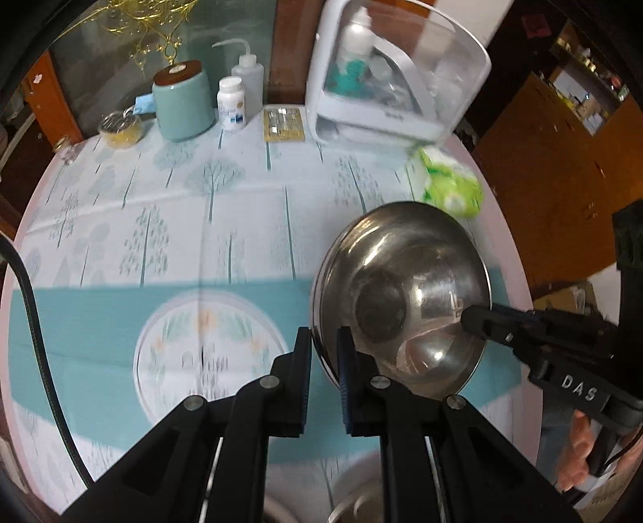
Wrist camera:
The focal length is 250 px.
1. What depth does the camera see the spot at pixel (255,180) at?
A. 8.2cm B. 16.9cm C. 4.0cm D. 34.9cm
D
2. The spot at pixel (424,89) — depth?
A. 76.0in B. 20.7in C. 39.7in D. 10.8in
D
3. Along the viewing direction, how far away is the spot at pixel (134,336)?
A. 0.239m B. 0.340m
A
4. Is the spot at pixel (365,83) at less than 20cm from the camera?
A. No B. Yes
A
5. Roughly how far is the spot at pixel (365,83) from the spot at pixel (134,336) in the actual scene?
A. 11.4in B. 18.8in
B
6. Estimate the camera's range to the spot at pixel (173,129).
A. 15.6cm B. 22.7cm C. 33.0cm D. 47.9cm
C
